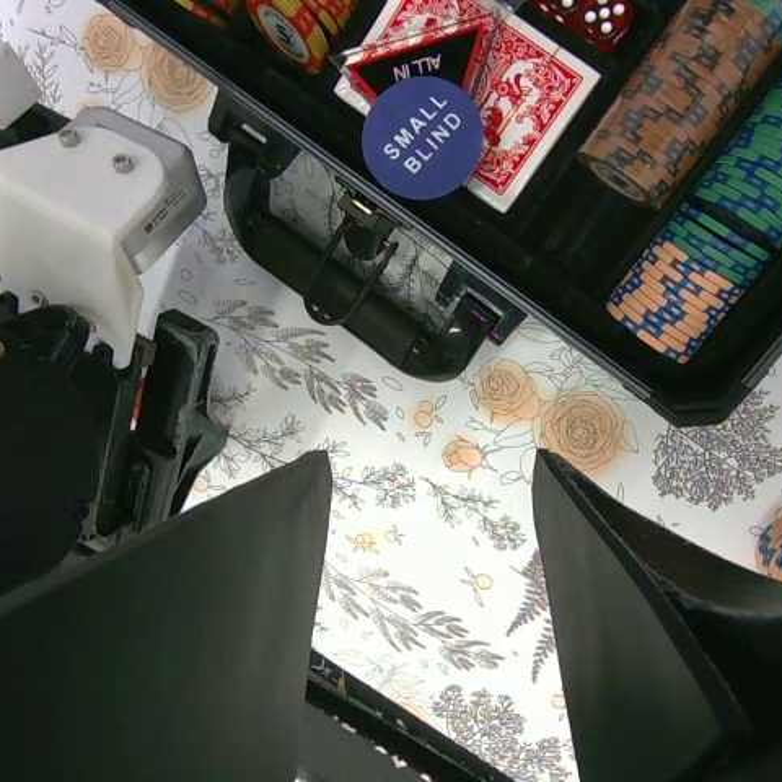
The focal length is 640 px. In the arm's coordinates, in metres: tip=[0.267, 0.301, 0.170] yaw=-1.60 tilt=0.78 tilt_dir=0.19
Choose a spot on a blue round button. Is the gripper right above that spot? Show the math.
Blue round button: at (421, 131)
Spot straight below the gripper: (501, 389)
Gap right in the picture ≈ -0.027 m
Gap up in the picture ≈ 0.106 m
Picture right, in the arm's axes = (cos(yaw), sin(yaw)) = (cos(-1.60), sin(-1.60)) = (-0.029, -1.000)
Picture up, in the arm's axes = (-sin(yaw), cos(yaw)) = (1.000, -0.029)
Move = gap right × picture right + gap up × picture up = -0.027 × (-0.029, -1.000) + 0.106 × (1.000, -0.029) = (0.107, 0.024) m
Goal = tip + move = (0.267, 0.301) + (0.107, 0.024) = (0.374, 0.325) m
Distance to move = √(0.107² + 0.024²) = 0.110 m
Lined up (within 0.02 m)? 0.110 ≥ 0.02, so no
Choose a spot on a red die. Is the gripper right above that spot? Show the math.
Red die: at (606, 28)
Spot straight below the gripper: (501, 389)
Gap right in the picture ≈ 0.044 m
Gap up in the picture ≈ 0.145 m
Picture right, in the arm's axes = (cos(yaw), sin(yaw)) = (cos(-1.60), sin(-1.60)) = (-0.029, -1.000)
Picture up, in the arm's axes = (-sin(yaw), cos(yaw)) = (1.000, -0.029)
Move = gap right × picture right + gap up × picture up = 0.044 × (-0.029, -1.000) + 0.145 × (1.000, -0.029) = (0.144, -0.048) m
Goal = tip + move = (0.267, 0.301) + (0.144, -0.048) = (0.411, 0.253) m
Distance to move = √(0.144² + (-0.048)²) = 0.152 m
Lined up (within 0.02 m)? 0.152 ≥ 0.02, so no
